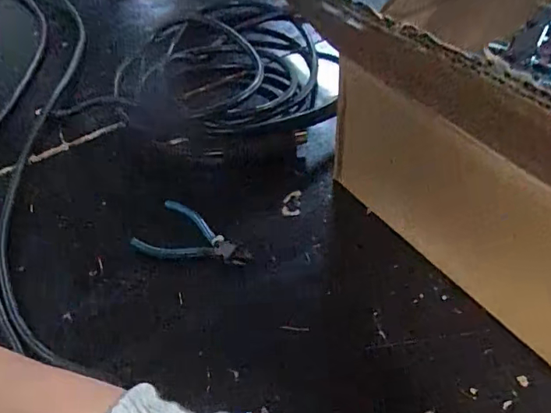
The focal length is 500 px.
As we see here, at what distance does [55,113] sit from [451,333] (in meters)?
0.56

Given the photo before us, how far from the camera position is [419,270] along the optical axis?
47.2 centimetres

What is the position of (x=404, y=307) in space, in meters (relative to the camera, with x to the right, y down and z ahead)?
(0.116, 0.092, 0.445)

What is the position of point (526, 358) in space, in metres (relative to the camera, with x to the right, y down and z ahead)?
(0.209, 0.128, 0.410)

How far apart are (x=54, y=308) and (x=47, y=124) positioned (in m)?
0.29

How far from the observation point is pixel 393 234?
50.2 cm

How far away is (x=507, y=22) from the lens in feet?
2.09

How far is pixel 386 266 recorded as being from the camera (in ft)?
1.56

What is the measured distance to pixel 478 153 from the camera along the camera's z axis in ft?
1.25

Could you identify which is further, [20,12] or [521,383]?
[20,12]

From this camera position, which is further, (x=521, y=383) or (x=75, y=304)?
(x=75, y=304)

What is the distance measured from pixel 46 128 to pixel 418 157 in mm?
481

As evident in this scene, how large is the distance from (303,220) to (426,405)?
0.723 ft

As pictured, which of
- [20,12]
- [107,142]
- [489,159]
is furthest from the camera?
[20,12]

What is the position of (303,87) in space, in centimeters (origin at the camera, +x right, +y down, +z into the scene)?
(3.3, -14.1, 63.9)

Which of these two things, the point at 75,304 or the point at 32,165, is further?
the point at 32,165

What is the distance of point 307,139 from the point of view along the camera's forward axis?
596 millimetres

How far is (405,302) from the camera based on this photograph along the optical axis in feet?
1.47

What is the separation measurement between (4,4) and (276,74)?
59.5cm

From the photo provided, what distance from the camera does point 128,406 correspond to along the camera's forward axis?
206 mm

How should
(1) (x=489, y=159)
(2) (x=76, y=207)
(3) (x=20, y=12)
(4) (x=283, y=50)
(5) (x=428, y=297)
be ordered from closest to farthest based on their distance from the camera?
1. (1) (x=489, y=159)
2. (5) (x=428, y=297)
3. (2) (x=76, y=207)
4. (4) (x=283, y=50)
5. (3) (x=20, y=12)

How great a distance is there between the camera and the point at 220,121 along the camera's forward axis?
0.57 m

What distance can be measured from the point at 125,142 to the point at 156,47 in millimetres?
180
